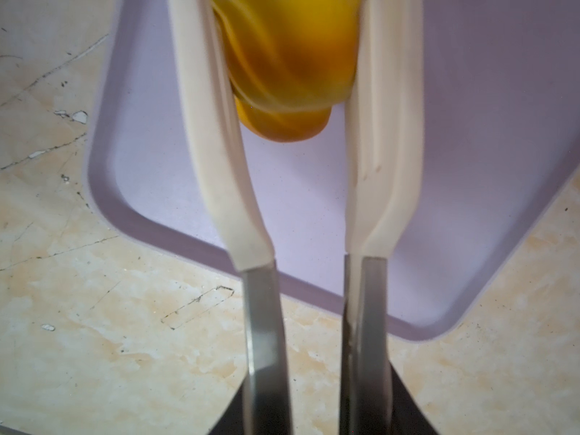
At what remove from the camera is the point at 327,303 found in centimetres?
17.9

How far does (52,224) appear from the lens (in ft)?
0.545

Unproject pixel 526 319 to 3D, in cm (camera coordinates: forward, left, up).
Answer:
(20.2, -21.7, -8.8)

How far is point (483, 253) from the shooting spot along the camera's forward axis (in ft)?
0.565

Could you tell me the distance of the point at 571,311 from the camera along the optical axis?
200 mm

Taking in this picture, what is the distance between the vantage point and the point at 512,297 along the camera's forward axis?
0.193 m

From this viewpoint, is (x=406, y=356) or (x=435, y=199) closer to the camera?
(x=435, y=199)

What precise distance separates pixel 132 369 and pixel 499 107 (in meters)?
0.315

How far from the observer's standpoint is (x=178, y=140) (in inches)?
5.72

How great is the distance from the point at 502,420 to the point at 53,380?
43.0cm

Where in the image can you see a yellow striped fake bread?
[291, 57]

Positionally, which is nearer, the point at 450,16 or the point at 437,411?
the point at 450,16

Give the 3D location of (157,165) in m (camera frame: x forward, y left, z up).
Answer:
(0.150, 0.075, 0.028)

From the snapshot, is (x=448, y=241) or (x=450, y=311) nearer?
(x=448, y=241)

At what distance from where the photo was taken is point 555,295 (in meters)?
0.193

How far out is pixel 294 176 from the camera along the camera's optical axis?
0.152m

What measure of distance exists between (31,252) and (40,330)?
0.059 meters

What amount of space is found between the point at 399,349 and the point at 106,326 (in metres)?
0.232
